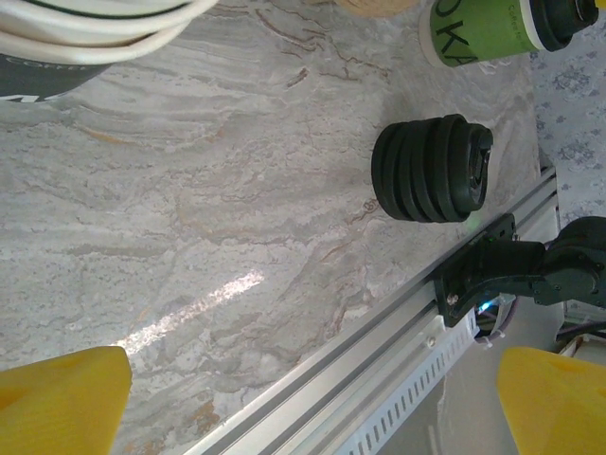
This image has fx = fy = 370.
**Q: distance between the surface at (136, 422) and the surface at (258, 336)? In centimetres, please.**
8.5

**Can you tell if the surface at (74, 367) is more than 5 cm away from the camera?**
Yep.

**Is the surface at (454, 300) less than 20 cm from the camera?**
Nope.

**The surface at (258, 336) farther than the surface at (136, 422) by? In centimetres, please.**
5.1

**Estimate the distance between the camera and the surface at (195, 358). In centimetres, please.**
22.1

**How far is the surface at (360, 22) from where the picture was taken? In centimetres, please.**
30.5

